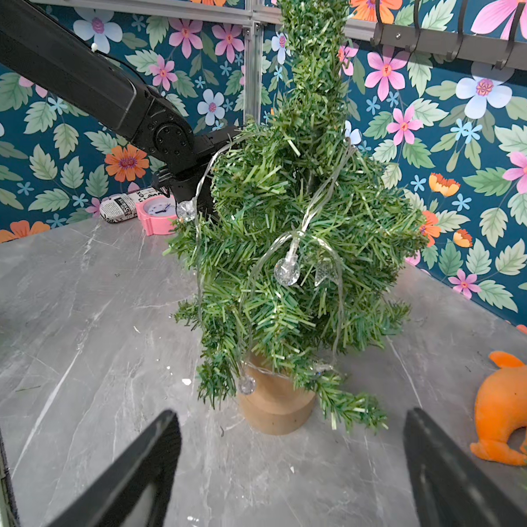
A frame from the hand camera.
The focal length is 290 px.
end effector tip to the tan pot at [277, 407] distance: 11.0 inches
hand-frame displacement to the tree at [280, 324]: left 0.1 inches, down 1.6 inches and forward 3.8 inches
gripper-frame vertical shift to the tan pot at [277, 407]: down 8.6 inches
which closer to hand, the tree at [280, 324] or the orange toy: the tree
